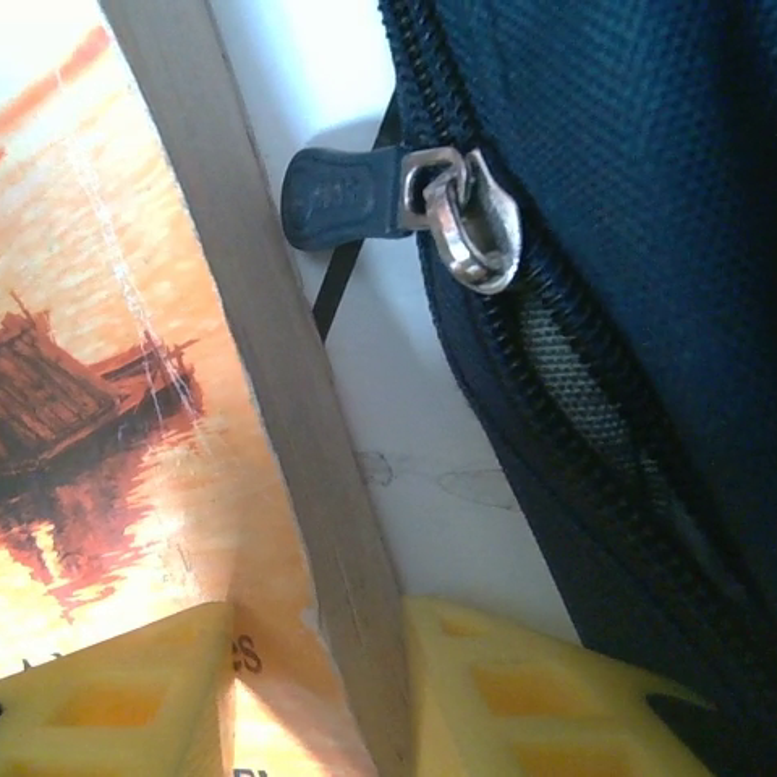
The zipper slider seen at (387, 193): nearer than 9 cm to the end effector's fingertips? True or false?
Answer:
True
